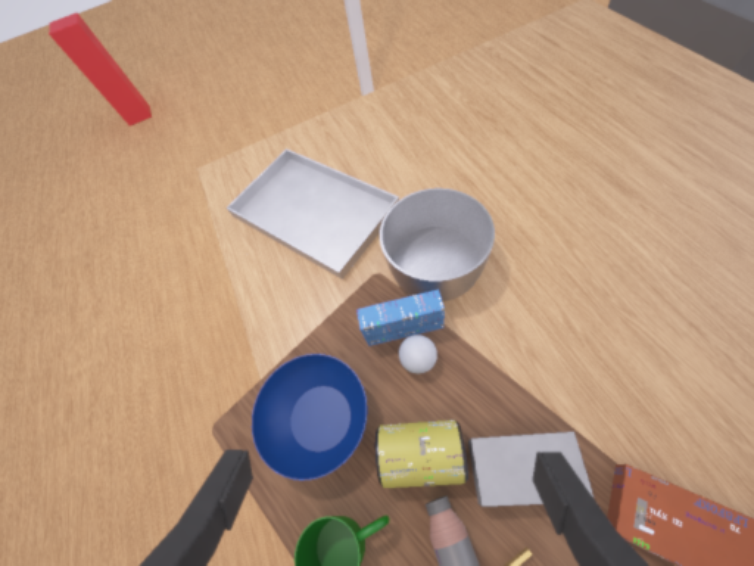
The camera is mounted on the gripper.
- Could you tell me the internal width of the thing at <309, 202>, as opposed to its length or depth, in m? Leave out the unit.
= 0.187
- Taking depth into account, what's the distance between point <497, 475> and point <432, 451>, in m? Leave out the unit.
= 0.086
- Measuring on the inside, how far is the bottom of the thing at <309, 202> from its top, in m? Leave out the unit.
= 0.024
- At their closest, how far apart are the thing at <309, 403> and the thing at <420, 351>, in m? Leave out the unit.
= 0.069
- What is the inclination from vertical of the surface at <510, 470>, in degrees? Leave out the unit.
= 90
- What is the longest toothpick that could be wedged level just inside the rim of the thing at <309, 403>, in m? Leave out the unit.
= 0.159
